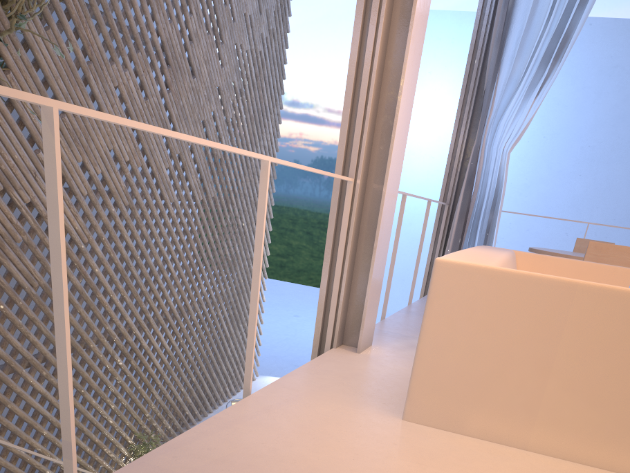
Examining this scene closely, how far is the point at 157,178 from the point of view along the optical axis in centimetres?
371

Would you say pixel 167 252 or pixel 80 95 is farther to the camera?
pixel 167 252

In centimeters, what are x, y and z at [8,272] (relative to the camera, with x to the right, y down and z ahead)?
(-133, 15, 259)

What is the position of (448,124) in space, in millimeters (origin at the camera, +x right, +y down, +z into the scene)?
(1989, -1538, 9711)

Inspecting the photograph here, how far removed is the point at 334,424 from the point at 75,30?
2537 mm

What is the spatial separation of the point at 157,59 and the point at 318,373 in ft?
8.98

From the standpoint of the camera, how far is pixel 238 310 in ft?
17.8

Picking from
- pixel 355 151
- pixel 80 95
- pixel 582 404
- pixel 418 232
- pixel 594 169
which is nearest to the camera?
pixel 582 404

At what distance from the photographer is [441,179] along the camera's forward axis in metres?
9.74

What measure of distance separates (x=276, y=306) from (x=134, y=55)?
7.11 m

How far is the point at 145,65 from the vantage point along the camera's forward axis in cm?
355

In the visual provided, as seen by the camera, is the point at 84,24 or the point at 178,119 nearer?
the point at 84,24

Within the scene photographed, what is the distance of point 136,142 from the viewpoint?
11.3 feet

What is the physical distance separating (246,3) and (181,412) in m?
2.90

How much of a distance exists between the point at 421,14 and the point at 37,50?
1.67 meters

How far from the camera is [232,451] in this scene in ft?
3.10

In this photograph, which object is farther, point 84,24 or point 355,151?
point 84,24

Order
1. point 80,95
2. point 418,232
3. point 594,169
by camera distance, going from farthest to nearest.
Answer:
point 418,232 → point 594,169 → point 80,95

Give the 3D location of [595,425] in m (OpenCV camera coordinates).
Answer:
(0.56, 0.36, 1.08)

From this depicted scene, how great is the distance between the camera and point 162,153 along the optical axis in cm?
374

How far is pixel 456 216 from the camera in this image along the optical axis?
11.2 ft

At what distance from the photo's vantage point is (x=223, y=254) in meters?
4.76

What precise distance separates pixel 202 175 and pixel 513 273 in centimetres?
339
